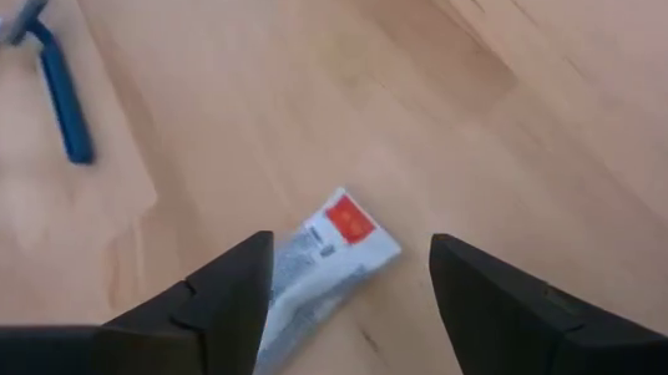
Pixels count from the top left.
I need to know if the spot at pixel <62, 69> is closer than 110 mm to the camera. True or false?
false
How much extra distance from the camera does the spot at pixel <148, 178> have compared with the spot at pixel <155, 309>? Roughly is fine.
by 119 mm
What's the distance to the spot at pixel <40, 6> from the camera position? Roughly is fine.
About 227 mm from the camera.
Is it the spot at pixel <51, 56> or the spot at pixel <489, 91> that's farther from the camera?
The more distant is the spot at pixel <51, 56>.
